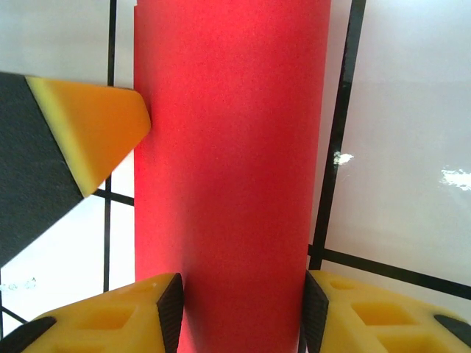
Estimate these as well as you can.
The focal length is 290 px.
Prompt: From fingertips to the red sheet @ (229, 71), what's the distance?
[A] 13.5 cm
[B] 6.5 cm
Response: [B] 6.5 cm

